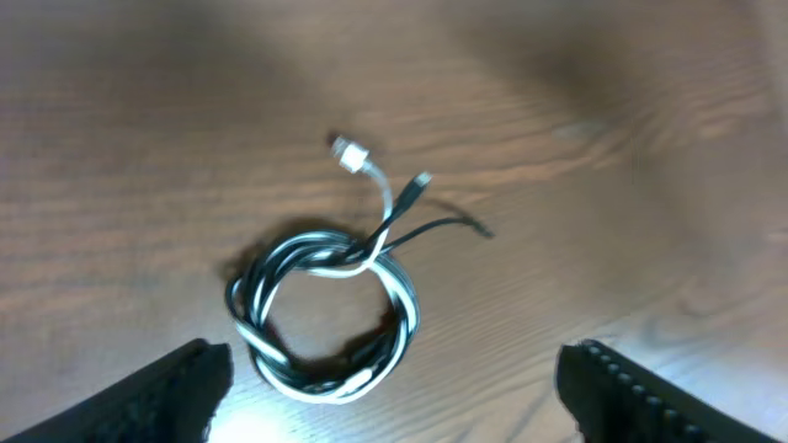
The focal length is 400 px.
**left/right distance from the fingertips to the small white plug at column 351, row 153**
Looks like 3.4 centimetres left.

**So how far away from us is the small white plug at column 351, row 153 in this picture?**
30.3 centimetres from the camera.

